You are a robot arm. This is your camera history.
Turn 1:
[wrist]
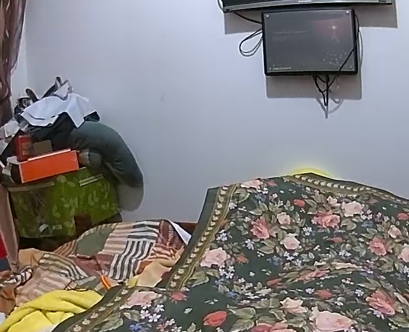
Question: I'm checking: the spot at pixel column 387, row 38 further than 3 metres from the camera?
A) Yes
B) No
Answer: B) No

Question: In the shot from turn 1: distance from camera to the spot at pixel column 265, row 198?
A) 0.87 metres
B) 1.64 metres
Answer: A) 0.87 metres

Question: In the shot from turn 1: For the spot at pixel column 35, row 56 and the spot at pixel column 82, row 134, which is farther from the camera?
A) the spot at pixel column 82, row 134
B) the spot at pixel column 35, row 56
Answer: B) the spot at pixel column 35, row 56

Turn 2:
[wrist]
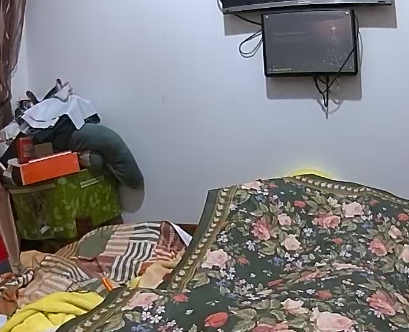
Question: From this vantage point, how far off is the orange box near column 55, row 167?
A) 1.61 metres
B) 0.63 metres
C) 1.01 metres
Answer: A) 1.61 metres

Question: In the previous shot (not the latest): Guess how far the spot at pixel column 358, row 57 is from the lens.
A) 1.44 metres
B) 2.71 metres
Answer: A) 1.44 metres

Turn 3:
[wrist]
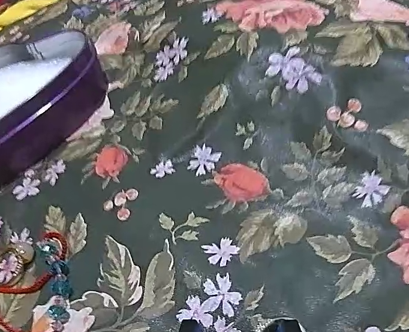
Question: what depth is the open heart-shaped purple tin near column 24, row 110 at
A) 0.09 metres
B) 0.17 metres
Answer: B) 0.17 metres

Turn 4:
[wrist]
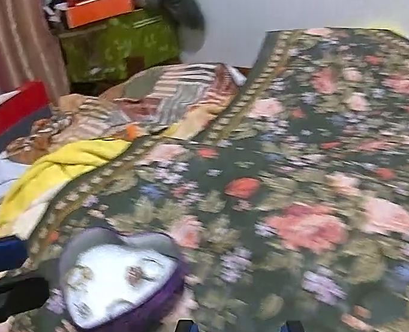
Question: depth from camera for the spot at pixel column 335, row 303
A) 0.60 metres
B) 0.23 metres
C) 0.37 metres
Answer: B) 0.23 metres

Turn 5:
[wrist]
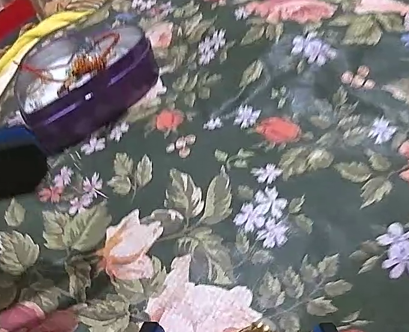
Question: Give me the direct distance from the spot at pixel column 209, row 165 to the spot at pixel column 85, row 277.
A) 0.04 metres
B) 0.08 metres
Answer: B) 0.08 metres

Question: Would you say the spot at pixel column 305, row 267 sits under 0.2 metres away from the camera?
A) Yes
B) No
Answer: A) Yes

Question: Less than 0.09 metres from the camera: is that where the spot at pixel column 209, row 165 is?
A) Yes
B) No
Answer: B) No

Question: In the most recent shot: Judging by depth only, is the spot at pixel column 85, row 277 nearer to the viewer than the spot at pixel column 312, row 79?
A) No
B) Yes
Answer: B) Yes

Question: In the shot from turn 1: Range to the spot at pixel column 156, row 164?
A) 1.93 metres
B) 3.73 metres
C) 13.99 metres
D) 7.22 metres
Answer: A) 1.93 metres

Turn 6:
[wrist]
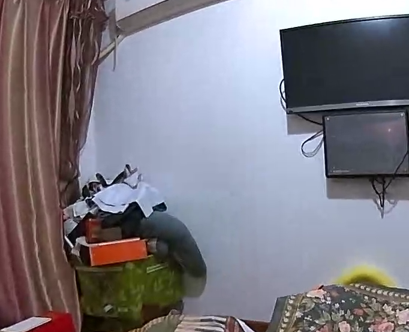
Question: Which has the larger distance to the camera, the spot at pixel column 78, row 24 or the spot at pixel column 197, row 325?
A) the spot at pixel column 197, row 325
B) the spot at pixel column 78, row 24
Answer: B) the spot at pixel column 78, row 24

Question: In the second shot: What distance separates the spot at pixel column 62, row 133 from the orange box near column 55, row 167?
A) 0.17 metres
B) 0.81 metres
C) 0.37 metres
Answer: A) 0.17 metres

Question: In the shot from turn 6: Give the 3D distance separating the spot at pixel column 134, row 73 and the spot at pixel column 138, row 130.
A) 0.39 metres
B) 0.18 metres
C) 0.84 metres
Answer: A) 0.39 metres

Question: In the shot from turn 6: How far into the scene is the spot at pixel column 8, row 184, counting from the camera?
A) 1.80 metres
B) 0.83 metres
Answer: A) 1.80 metres

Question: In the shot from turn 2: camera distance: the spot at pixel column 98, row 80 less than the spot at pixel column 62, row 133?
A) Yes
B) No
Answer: B) No

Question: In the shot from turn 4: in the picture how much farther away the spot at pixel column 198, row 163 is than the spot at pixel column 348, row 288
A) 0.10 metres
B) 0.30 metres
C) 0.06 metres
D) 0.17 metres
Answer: D) 0.17 metres

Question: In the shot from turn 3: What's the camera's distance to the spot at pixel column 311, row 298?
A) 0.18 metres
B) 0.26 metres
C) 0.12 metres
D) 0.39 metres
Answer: C) 0.12 metres

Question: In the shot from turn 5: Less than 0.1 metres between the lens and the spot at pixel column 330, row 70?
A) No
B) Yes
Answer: A) No

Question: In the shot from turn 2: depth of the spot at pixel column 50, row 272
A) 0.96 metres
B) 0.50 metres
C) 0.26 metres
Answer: A) 0.96 metres

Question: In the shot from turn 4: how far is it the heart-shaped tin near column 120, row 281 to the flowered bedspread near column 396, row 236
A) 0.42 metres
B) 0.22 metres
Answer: B) 0.22 metres

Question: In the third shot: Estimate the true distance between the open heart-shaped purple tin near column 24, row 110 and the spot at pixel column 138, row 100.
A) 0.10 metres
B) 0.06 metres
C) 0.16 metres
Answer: B) 0.06 metres

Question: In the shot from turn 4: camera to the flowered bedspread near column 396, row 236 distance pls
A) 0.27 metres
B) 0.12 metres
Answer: A) 0.27 metres

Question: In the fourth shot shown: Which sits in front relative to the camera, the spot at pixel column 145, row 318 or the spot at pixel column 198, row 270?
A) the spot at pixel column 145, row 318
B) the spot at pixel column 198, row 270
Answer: A) the spot at pixel column 145, row 318

